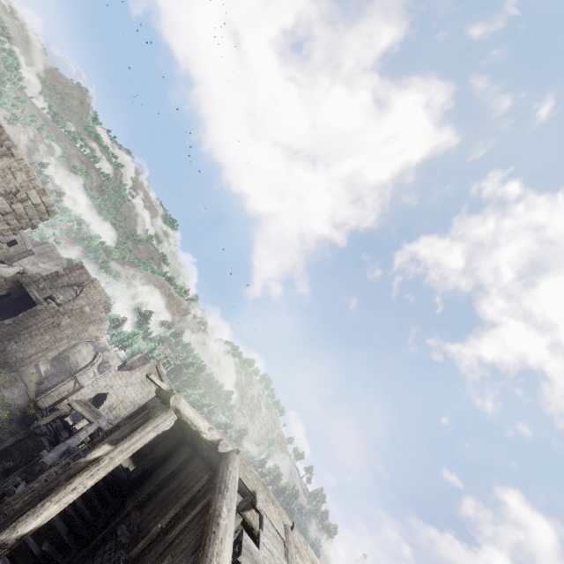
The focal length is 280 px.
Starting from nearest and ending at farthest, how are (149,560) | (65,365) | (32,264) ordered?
(149,560) < (65,365) < (32,264)

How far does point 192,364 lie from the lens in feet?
262

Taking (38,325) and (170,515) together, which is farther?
(38,325)

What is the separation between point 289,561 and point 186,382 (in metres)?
77.5

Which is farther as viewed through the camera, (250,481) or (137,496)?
(137,496)

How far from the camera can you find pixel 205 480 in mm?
7504

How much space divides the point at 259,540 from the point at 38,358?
3461 cm

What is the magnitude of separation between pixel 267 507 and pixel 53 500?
16.6ft

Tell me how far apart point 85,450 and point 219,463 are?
5859mm

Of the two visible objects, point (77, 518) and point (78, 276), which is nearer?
point (77, 518)

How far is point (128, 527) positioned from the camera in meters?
7.73

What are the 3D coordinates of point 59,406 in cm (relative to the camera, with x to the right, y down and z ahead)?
(-2346, 1315, 2973)

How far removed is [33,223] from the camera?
1431cm

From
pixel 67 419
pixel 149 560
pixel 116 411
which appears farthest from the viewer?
pixel 116 411

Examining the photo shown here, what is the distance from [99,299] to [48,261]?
46.8 meters

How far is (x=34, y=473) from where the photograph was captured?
1141 cm

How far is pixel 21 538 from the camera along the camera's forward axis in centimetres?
575

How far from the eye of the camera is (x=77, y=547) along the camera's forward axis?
8102 millimetres

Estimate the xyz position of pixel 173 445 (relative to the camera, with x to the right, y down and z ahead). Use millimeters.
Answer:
(-4369, 6562, 11320)

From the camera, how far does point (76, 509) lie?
375 inches

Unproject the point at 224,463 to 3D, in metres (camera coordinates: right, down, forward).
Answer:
(-1.54, 4.86, 7.53)

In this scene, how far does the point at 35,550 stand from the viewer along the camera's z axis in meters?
7.38

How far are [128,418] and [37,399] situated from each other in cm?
2738
